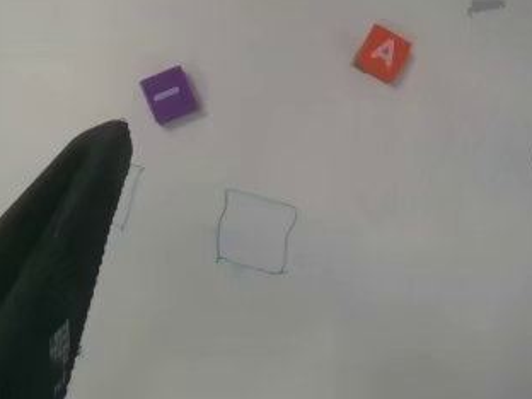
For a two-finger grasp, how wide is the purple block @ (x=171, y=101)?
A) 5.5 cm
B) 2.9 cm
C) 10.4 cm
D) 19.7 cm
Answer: B
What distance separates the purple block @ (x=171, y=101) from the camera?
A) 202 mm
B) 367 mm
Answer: B
